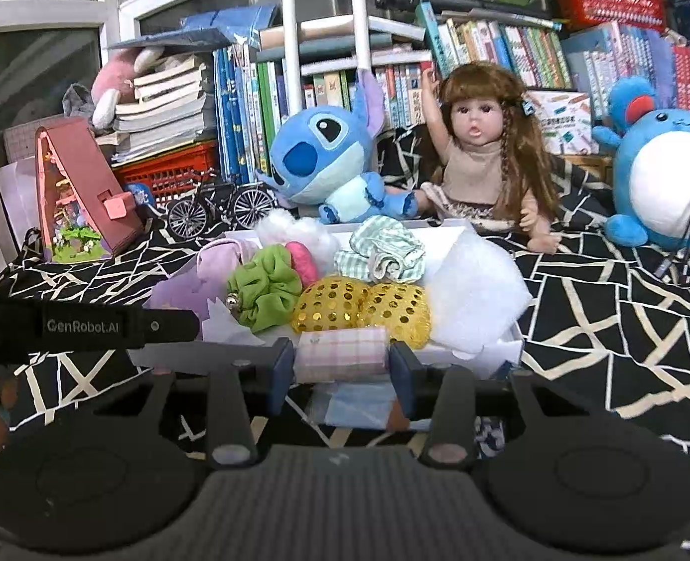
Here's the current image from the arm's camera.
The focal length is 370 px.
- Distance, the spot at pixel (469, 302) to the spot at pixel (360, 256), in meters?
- 0.120 m
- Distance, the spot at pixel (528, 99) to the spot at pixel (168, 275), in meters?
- 0.501 m
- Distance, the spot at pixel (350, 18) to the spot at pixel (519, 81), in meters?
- 0.290 m
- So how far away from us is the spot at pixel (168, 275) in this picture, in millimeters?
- 437 mm
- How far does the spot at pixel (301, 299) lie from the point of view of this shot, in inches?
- 11.9 in
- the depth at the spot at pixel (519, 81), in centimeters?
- 38.1 cm
